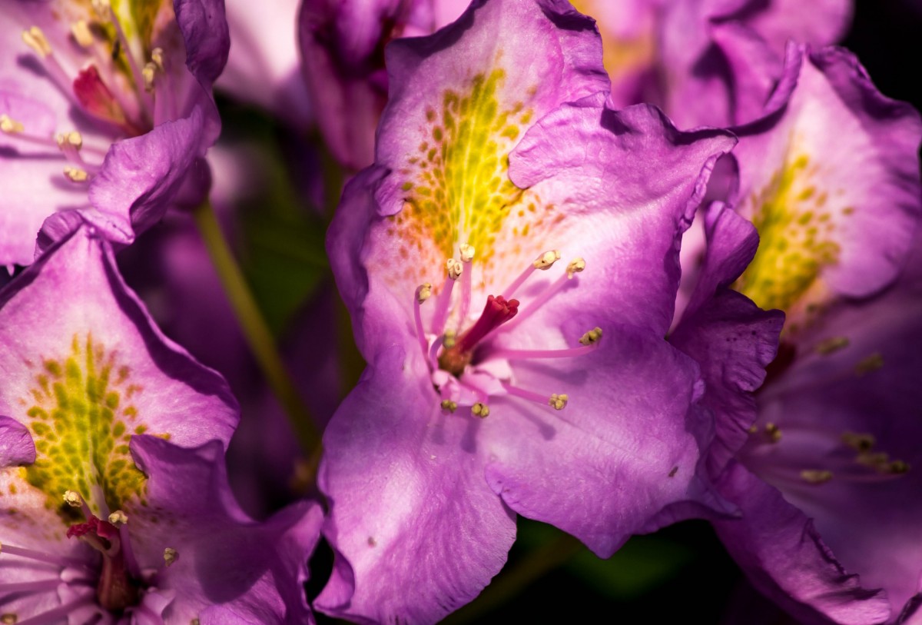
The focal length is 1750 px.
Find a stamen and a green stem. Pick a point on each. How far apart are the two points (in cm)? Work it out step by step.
Stamen: at (539, 353), depth: about 20.0 cm
Green stem: at (257, 329), depth: about 22.1 cm
Offset across the image: about 3.5 cm
Depth offset = 22.1 - 20.0 = 2.1 cm
Distance = sqrt(offset across the image^2 + depth offset^2) = sqrt(3.5^2 + 2.1^2) = 4.1 cm
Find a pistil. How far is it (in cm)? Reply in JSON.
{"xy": [478, 334], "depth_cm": 20.0}
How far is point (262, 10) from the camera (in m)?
0.24
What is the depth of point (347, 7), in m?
0.20
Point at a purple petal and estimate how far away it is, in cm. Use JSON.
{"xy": [598, 440], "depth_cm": 19.3}
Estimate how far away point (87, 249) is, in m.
0.18
